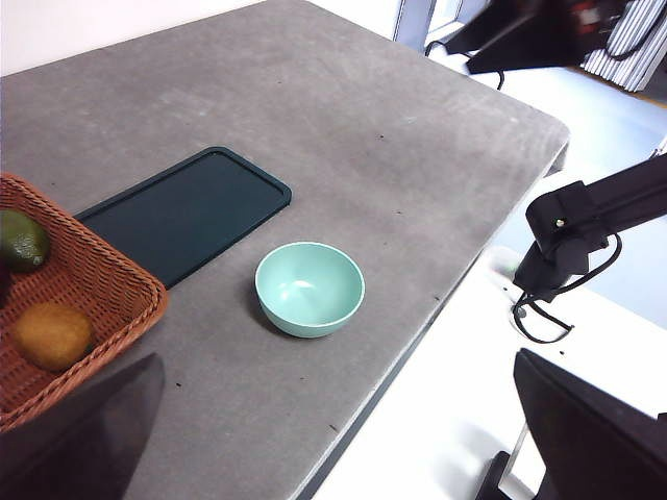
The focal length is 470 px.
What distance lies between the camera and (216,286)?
1.840 ft

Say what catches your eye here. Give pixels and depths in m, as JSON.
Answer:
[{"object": "flat dark rectangular plate", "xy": [188, 213], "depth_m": 0.632}, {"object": "bowl", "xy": [310, 289], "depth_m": 0.570}, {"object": "wicker basket", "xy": [103, 282], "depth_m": 0.501}, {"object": "golden fruit", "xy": [53, 334], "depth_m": 0.428}]

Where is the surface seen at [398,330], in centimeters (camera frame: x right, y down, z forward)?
(6.8, 9.6, 56.2)

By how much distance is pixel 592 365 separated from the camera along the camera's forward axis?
0.575 metres

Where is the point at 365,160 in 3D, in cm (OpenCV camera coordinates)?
(3.9, -14.9, 78.6)

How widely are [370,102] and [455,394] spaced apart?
60.4 centimetres

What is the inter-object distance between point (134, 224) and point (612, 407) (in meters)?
0.605

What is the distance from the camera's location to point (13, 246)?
1.589ft

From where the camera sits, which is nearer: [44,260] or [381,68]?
[44,260]

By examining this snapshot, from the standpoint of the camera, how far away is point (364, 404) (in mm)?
491

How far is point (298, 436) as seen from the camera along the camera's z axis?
0.456 meters

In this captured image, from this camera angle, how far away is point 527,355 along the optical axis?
115 millimetres

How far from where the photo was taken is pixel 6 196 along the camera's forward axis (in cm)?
54.2

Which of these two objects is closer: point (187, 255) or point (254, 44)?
point (187, 255)

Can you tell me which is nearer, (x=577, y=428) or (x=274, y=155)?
(x=577, y=428)

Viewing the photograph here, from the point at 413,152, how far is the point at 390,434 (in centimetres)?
50.6

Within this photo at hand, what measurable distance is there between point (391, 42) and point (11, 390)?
3.394 ft

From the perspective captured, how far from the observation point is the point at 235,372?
491 millimetres
